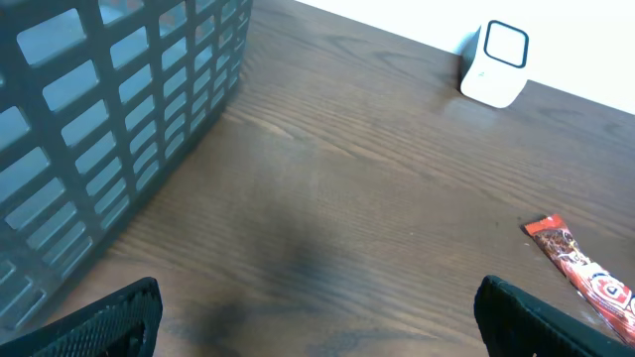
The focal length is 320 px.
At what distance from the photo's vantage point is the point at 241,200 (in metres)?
0.31

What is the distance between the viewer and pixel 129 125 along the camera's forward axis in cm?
19.4

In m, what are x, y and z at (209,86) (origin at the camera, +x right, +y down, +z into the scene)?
(-0.096, -0.080, 0.276)

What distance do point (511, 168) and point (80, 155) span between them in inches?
18.60

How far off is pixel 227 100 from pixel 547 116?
52.5 cm

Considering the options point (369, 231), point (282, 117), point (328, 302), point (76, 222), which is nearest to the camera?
point (76, 222)

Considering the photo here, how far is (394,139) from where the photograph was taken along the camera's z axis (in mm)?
417

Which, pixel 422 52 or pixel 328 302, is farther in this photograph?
pixel 422 52

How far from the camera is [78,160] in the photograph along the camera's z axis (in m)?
0.17

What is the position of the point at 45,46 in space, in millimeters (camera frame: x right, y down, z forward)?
(-107, -52, 124)

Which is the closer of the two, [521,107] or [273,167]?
[273,167]

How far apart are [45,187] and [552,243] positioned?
46.5 centimetres

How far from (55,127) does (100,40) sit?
4.3 centimetres

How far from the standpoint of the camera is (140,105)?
0.19 metres

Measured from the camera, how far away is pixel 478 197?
391 millimetres

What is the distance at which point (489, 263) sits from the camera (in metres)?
0.34

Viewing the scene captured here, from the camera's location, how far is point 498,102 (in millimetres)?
507

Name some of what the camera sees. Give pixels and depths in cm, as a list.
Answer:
- bar (581,278): 34.4 cm
